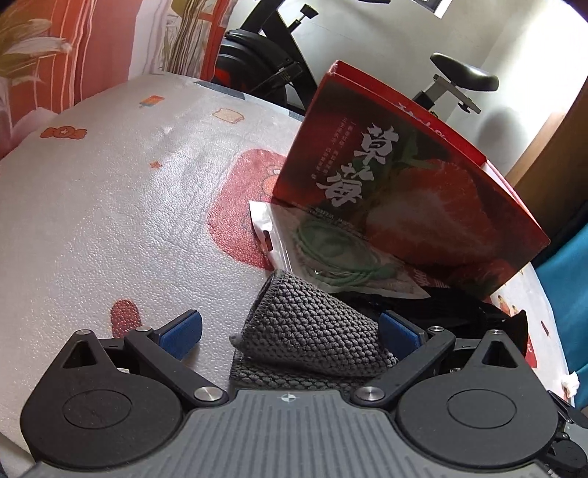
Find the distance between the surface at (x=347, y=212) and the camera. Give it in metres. It's roughly 0.254 metres from the lens.
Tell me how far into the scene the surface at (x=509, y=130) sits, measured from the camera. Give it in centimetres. I'd estimate 59.7 centimetres.
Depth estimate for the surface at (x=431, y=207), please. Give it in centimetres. Somewhere near 22.7 centimetres.
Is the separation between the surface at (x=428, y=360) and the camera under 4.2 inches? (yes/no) Yes
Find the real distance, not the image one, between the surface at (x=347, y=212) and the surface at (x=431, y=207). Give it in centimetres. My estimate is 8.1 centimetres.
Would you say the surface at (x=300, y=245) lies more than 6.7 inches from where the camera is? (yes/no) Yes
